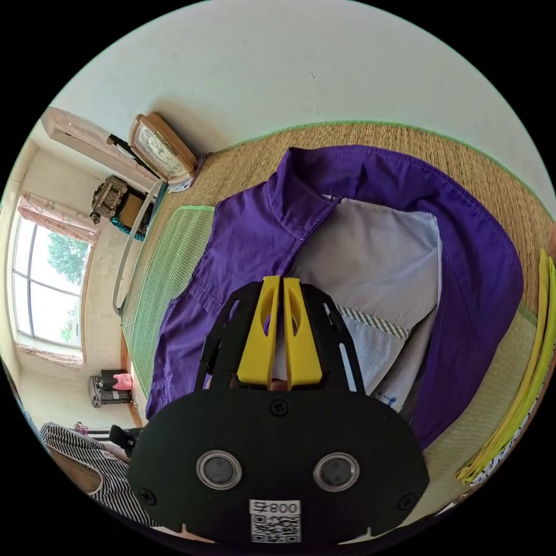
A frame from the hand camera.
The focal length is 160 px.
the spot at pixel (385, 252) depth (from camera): 6.4in
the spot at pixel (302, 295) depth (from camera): 3.9in
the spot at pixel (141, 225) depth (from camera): 60.5in
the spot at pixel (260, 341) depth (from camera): 2.9in
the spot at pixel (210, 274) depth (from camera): 12.0in
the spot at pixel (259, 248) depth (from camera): 9.9in
